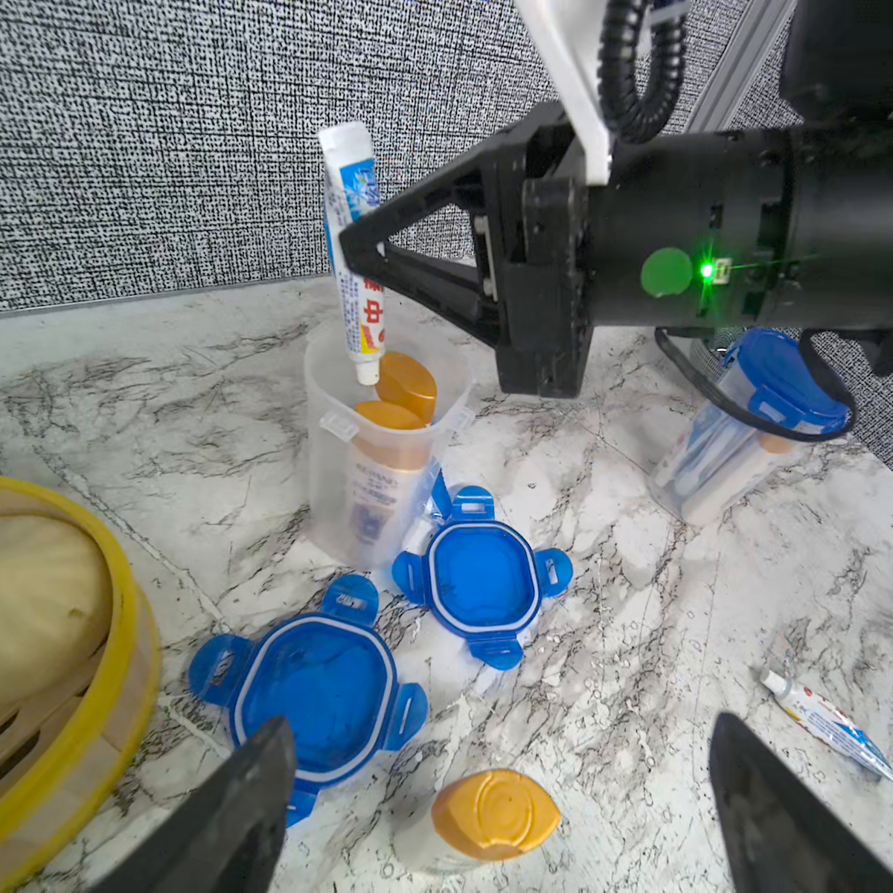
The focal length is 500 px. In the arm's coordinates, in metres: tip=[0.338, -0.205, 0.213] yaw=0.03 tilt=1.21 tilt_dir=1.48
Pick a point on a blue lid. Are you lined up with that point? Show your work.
Blue lid: at (319, 671)
Going straight down, the gripper lands at: (366, 849)
Offset right in the picture ~ -0.038 m
Offset up in the picture ~ 0.074 m
Picture right, in the arm's axes = (cos(yaw), sin(yaw)) = (cos(0.03), sin(0.03)) = (1.000, 0.030)
Picture up, in the arm's axes = (-sin(yaw), cos(yaw)) = (-0.030, 1.000)
Move = offset right * picture right + offset up * picture up = -0.038 * (1.000, 0.030) + 0.074 * (-0.030, 1.000) = (-0.040, 0.073) m
Goal = tip + move = (0.338, -0.205) + (-0.040, 0.073) = (0.298, -0.132) m
Length of the move = sqrt((-0.040)**2 + 0.073**2) = 0.083 m
Lined up (within 0.02 m)? 0.083 >= 0.02, so no
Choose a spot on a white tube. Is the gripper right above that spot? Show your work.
White tube: at (353, 193)
Going straight down, the gripper lands at: (366, 849)
Offset right in the picture ~ -0.055 m
Offset up in the picture ~ 0.159 m
Picture right, in the arm's axes = (cos(yaw), sin(yaw)) = (cos(0.03), sin(0.03)) = (1.000, 0.030)
Picture up, in the arm's axes = (-sin(yaw), cos(yaw)) = (-0.030, 1.000)
Move = offset right * picture right + offset up * picture up = -0.055 * (1.000, 0.030) + 0.159 * (-0.030, 1.000) = (-0.060, 0.157) m
Goal = tip + move = (0.338, -0.205) + (-0.060, 0.157) = (0.278, -0.048) m
Length of the move = sqrt((-0.060)**2 + 0.157**2) = 0.168 m
Lined up (within 0.02 m)? 0.168 >= 0.02, so no
